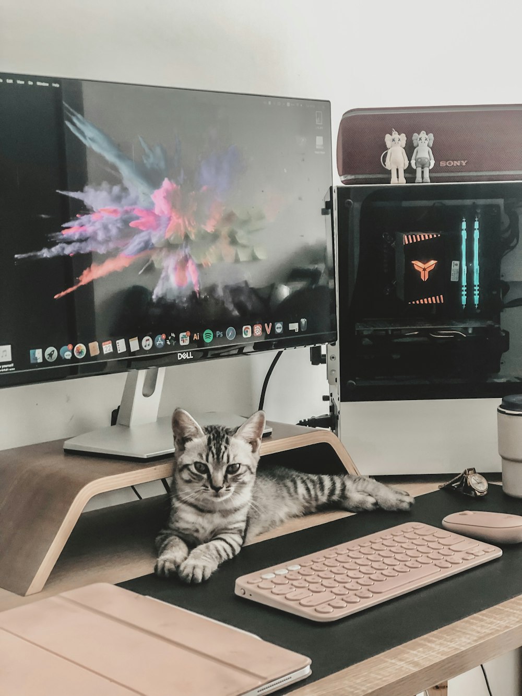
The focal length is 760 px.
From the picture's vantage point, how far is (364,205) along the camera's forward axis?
1.21 metres

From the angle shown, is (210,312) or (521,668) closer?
(210,312)

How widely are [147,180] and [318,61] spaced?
680mm

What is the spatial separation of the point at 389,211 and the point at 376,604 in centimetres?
67

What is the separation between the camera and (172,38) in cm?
128

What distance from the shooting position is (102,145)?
962mm

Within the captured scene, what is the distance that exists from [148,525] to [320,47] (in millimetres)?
1006

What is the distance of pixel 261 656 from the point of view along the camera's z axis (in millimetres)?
622

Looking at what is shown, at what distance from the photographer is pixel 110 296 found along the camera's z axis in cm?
98

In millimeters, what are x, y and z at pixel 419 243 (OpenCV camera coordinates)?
(254, -167, 1218)

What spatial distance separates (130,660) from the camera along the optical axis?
613mm

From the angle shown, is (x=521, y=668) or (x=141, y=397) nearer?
(x=141, y=397)

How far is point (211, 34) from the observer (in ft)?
4.38

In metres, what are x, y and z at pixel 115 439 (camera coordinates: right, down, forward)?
(-0.19, 0.12, 1.01)

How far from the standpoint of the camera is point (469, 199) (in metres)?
1.21

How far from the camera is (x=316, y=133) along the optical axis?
1186 mm

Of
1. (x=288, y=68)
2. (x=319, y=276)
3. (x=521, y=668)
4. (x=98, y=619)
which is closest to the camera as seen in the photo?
(x=98, y=619)

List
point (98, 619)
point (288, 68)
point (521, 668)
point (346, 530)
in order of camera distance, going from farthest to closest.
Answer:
point (521, 668) → point (288, 68) → point (346, 530) → point (98, 619)

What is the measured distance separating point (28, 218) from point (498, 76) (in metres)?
1.25

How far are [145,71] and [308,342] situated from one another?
522mm

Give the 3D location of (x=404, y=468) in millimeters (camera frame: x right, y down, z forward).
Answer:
(229, 192, 1214)

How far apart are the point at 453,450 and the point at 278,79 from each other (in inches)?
30.3

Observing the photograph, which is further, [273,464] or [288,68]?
[288,68]
